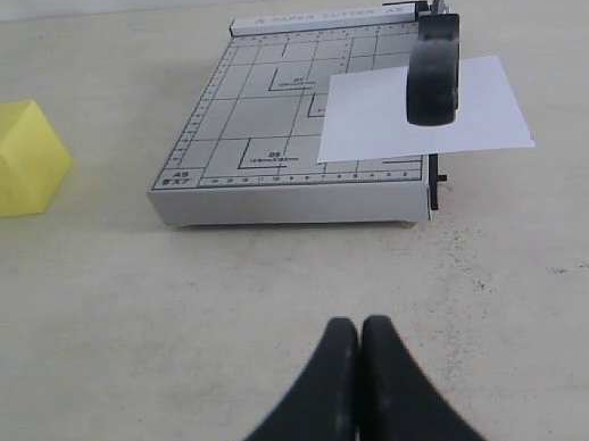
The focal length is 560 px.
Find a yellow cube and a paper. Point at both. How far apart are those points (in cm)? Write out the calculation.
Yellow cube: at (34, 156), depth ≈ 41.0 cm
Paper: at (365, 123), depth ≈ 37.6 cm
Offset in the image plane ≈ 24.0 cm
Depth offset = 41.0 - 37.6 = 3.4 cm
Total distance = sqrt(offset in the image plane^2 + depth offset^2) = sqrt(24.0^2 + 3.4^2) = 24.2 cm
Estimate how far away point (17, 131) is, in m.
0.395
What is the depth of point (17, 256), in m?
0.386
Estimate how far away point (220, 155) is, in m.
0.373
